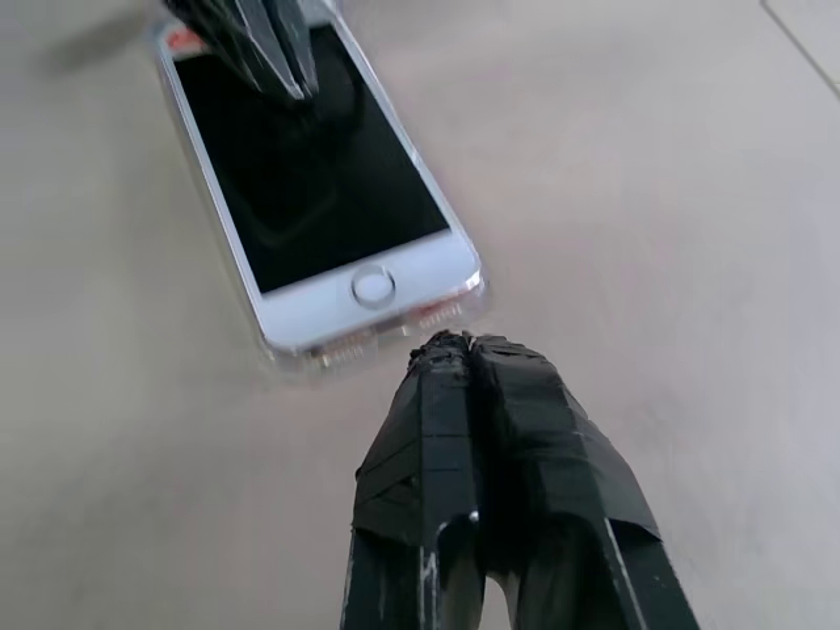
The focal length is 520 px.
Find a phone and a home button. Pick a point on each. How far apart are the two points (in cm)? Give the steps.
Phone: at (351, 248), depth ≈ 12.6 cm
Home button: at (374, 288), depth ≈ 12.1 cm
Offset across the image ≈ 1.2 cm
Depth offset = 12.6 - 12.1 = 0.5 cm
Straight-line distance = √(offset across the image² + depth offset²) = √(1.2² + 0.5²) = 1.3 cm
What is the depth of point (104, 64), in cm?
15.7
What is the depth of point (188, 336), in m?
0.13
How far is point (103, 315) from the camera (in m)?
0.13
